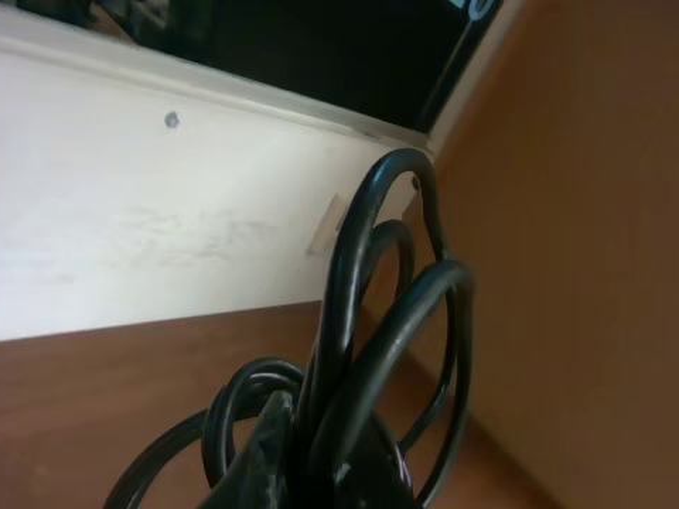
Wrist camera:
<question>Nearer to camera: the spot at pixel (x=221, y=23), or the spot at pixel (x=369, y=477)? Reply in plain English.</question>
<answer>Looks like the spot at pixel (x=369, y=477).</answer>
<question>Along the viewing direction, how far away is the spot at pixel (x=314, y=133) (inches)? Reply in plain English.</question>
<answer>27.4 inches, roughly.</answer>
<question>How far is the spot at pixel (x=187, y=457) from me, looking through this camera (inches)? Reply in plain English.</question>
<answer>It's 21.9 inches away.</answer>
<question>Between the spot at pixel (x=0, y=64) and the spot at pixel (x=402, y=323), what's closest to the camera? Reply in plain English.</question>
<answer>It's the spot at pixel (x=402, y=323).</answer>
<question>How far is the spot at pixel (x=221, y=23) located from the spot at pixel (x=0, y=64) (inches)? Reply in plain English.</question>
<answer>Roughly 10.3 inches in a straight line.</answer>
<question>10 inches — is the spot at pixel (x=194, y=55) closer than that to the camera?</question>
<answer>no</answer>
